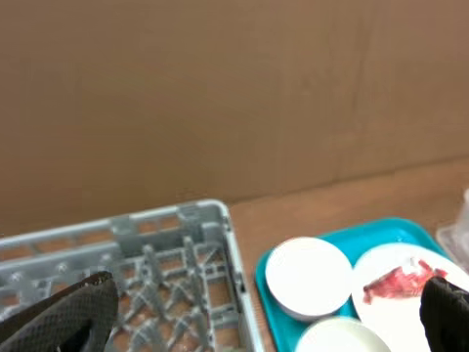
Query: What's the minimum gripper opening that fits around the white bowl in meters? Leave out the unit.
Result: 0.12
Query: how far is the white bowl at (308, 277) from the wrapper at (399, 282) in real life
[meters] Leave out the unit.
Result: 0.14
